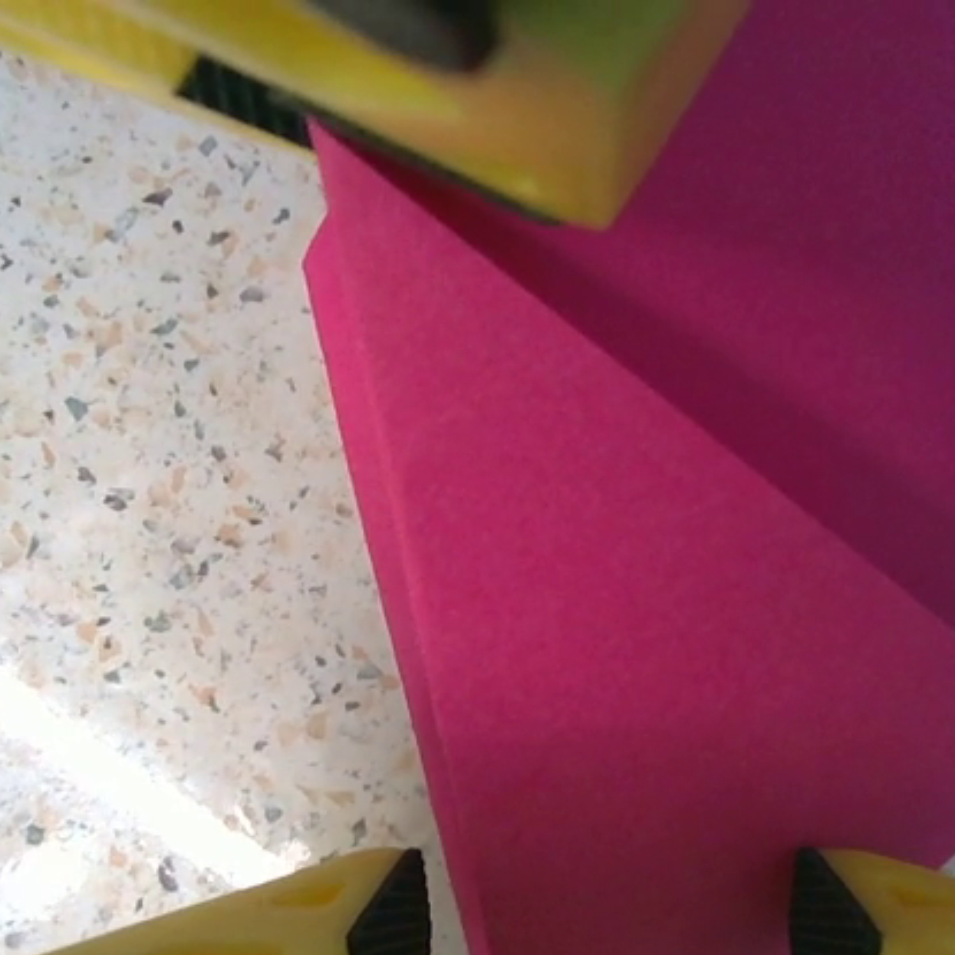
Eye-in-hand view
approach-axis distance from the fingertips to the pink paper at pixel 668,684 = 1.5 cm.
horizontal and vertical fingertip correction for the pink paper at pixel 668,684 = Right: 0.6 cm, up: 1.6 cm.
